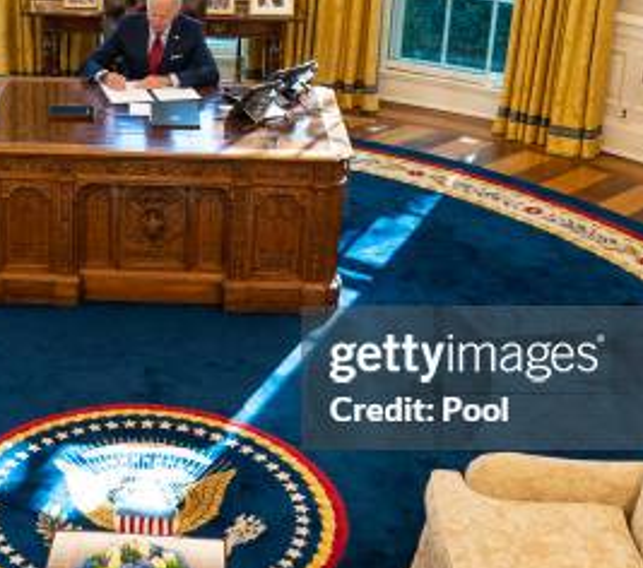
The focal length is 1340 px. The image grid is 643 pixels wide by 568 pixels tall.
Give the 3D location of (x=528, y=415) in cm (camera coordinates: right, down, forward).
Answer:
(86, 54, 585)

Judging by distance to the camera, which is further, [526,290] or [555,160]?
[555,160]

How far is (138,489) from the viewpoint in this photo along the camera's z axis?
191 inches

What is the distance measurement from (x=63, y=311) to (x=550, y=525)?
2.74 meters

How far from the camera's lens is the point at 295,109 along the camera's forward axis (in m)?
6.33

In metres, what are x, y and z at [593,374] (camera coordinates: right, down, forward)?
(1.20, 0.39, 6.23)

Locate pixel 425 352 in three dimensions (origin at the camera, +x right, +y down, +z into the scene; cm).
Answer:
(47, 31, 626)

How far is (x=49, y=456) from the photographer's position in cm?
500

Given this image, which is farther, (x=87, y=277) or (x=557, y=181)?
(x=557, y=181)

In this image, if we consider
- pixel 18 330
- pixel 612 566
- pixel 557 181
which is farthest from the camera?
pixel 557 181

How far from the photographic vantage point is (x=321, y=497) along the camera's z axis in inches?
195

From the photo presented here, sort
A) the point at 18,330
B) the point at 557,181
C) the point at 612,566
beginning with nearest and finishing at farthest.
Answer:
the point at 612,566 < the point at 18,330 < the point at 557,181

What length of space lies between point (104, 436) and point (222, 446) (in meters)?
0.45

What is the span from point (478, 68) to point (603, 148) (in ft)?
3.51

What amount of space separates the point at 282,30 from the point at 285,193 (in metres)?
2.85

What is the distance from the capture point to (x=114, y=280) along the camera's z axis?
6112mm

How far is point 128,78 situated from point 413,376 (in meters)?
2.02

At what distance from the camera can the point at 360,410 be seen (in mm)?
6079

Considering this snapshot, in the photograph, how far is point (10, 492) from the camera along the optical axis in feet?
15.7

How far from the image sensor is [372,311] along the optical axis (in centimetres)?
638

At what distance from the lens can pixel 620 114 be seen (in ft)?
27.9

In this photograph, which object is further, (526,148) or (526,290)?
(526,148)

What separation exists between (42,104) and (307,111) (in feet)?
4.14
